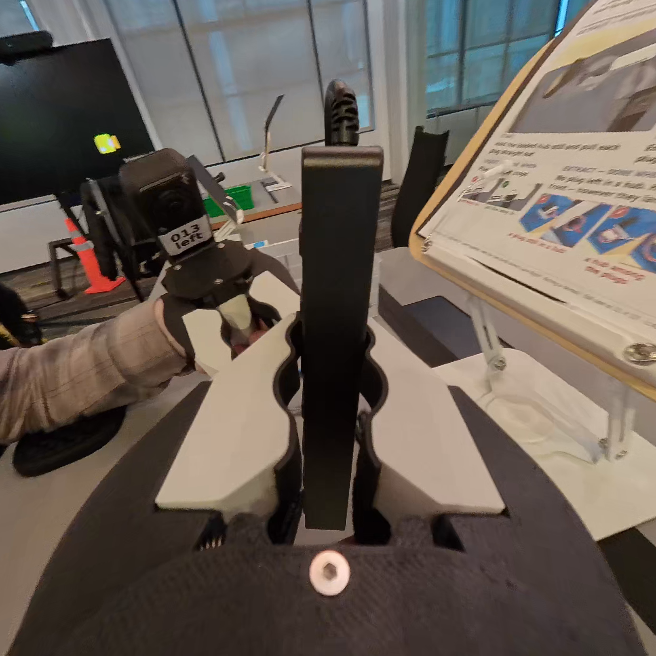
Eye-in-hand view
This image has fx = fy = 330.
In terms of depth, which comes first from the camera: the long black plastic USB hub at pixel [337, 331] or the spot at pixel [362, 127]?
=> long black plastic USB hub at pixel [337, 331]
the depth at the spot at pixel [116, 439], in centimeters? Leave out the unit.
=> 41.2
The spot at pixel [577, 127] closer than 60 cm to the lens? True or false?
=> True
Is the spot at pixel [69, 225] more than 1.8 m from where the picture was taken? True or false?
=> True
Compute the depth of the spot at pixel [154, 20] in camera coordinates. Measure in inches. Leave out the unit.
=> 156.5
